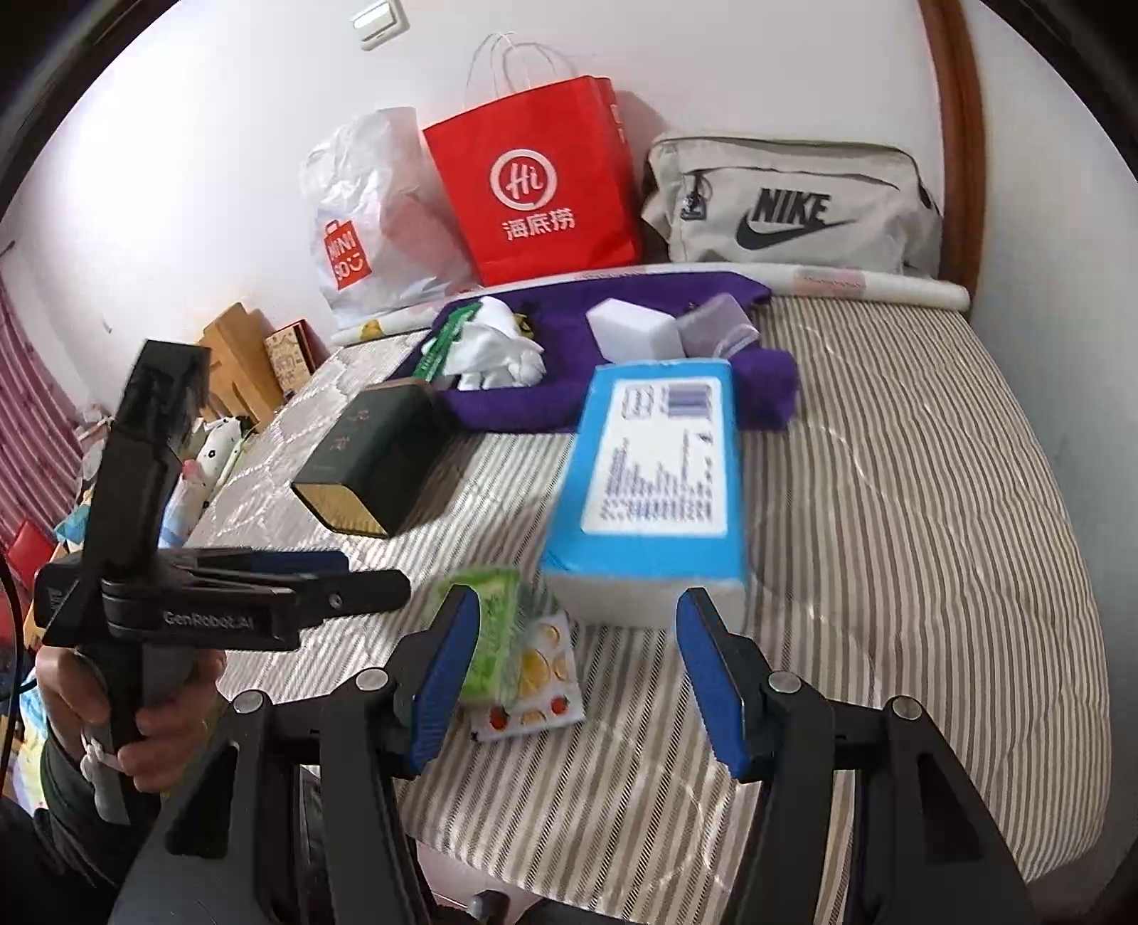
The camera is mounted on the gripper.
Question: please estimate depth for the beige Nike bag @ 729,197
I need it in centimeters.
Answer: 38.9 cm

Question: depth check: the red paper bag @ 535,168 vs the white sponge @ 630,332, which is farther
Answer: the red paper bag

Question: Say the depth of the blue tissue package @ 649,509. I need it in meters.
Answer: 0.194 m

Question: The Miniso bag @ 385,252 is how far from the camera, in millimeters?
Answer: 495 mm

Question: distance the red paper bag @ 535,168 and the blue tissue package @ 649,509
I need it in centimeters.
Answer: 46.8 cm

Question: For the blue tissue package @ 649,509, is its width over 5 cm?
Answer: yes

